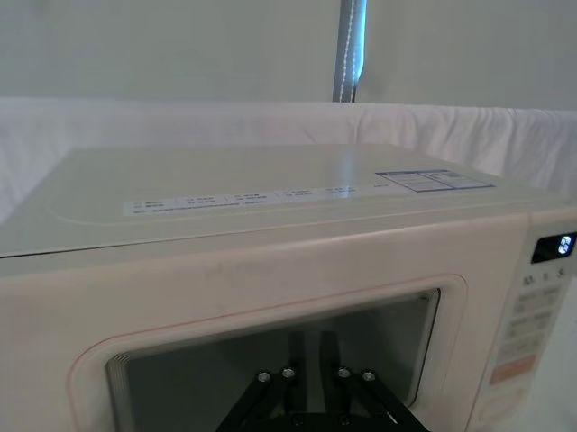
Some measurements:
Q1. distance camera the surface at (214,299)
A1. 187 mm or so.

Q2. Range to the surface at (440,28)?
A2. Around 847 mm.

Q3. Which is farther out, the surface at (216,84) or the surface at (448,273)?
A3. The surface at (216,84) is the farther one.

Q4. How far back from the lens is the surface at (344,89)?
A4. It's 837 mm away.

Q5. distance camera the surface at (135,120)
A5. Depth: 484 mm.

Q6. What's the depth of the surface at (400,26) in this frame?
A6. 821 mm, roughly.

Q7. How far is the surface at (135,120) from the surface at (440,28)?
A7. ~748 mm

